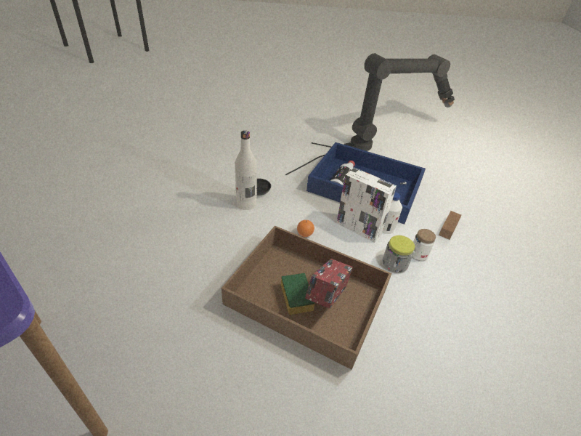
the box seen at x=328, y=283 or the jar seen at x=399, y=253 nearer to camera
The box is nearer.
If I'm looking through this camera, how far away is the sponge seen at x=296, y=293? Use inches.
Roughly 43.3 inches.
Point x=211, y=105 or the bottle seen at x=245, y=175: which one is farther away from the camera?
Point x=211, y=105, by depth.
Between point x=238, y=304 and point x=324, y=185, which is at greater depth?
Point x=324, y=185 is more distant.
